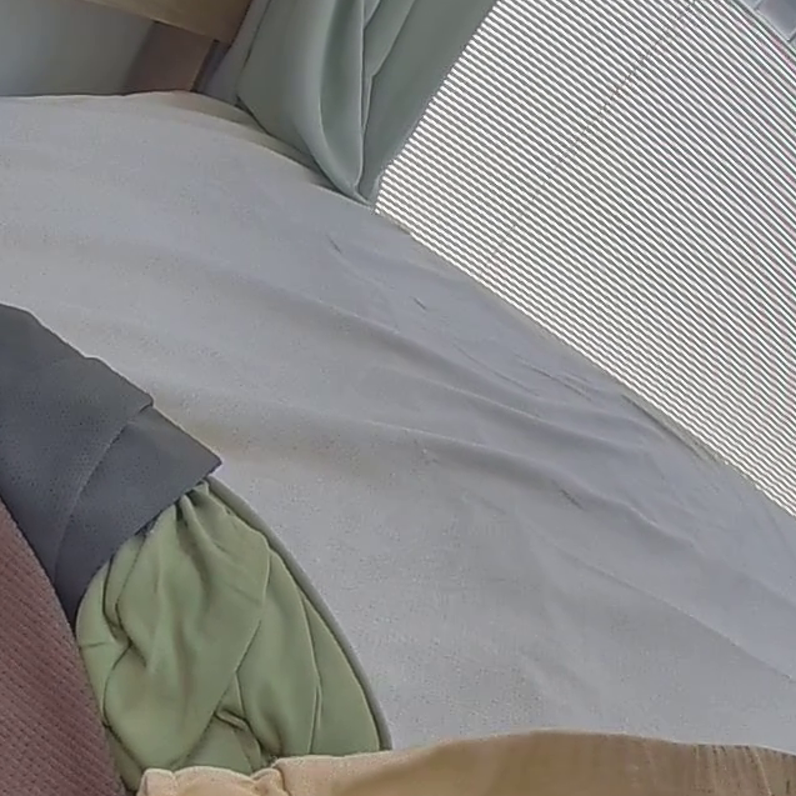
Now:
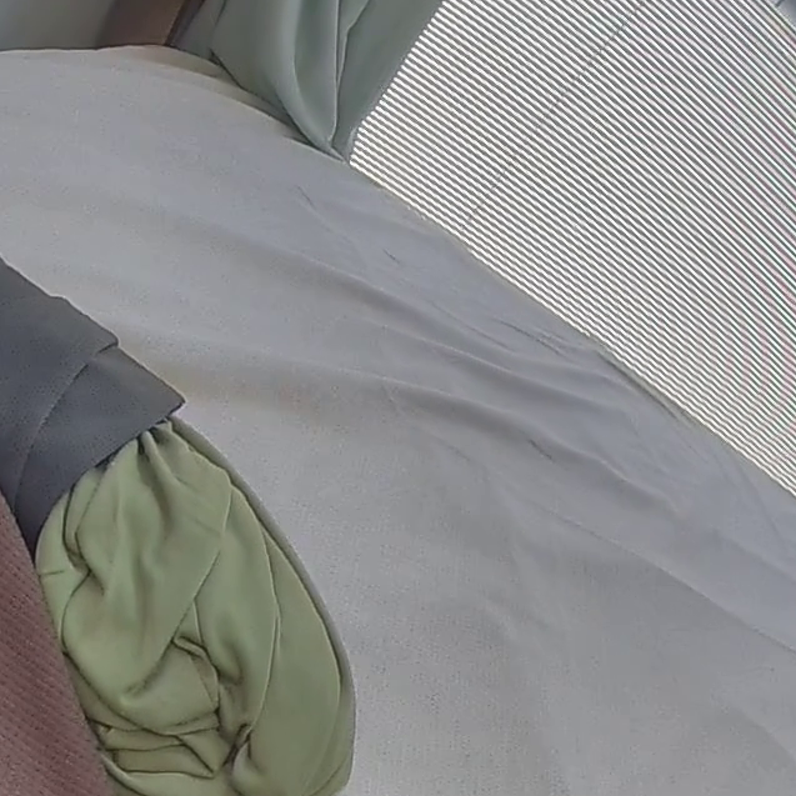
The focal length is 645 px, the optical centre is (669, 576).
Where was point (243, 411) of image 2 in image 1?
[276, 468]
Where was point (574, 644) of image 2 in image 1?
[607, 697]
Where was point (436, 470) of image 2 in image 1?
[468, 523]
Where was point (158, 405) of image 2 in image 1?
[195, 468]
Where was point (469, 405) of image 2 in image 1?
[498, 455]
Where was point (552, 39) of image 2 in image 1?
[572, 83]
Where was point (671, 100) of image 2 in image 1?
[691, 141]
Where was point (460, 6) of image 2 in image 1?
[481, 52]
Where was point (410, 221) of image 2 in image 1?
[436, 266]
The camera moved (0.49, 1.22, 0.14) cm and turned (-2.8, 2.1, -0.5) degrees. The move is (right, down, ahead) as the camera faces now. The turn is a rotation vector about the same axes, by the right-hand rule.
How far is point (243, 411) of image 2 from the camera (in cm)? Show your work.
Same point in image 1: (276, 468)
Lens distortion: too large to triangulate
Estimated depth ≈ 28.5 cm
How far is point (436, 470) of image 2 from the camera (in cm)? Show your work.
Same point in image 1: (468, 523)
Lens distortion: too large to triangulate
Estimated depth ≈ 38.6 cm
